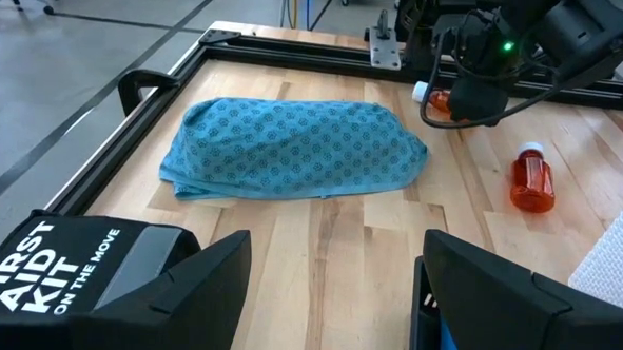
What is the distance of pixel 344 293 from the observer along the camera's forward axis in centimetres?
29.0

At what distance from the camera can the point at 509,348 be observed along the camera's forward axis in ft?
0.224

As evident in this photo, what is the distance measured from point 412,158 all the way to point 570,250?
182 mm

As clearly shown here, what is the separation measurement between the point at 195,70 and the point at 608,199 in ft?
1.952

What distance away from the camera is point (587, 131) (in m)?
0.511

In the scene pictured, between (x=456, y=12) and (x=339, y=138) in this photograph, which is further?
(x=456, y=12)

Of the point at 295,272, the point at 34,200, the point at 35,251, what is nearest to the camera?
the point at 35,251

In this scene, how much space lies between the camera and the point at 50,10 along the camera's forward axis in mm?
2993

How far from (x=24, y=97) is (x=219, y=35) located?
6.896ft

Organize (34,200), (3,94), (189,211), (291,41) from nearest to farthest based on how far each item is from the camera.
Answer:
(189,211) < (291,41) < (34,200) < (3,94)

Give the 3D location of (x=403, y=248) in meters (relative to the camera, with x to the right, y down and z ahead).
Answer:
(0.089, 0.071, 0.330)

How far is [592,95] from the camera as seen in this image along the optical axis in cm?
56.1

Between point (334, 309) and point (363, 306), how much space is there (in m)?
0.025

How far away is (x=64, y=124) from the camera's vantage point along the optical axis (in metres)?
1.853

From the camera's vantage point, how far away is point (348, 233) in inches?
13.30

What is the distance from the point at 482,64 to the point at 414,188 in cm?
17.2

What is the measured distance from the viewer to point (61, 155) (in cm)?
167.7

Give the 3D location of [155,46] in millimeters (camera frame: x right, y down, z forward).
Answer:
(-1194, -978, 2612)

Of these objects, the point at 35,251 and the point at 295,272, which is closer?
the point at 35,251

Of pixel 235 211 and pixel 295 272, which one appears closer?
pixel 295 272

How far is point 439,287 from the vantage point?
9.6 centimetres

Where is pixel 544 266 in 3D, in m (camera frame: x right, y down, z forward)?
(0.225, 0.088, 0.326)

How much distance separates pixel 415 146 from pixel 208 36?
432mm
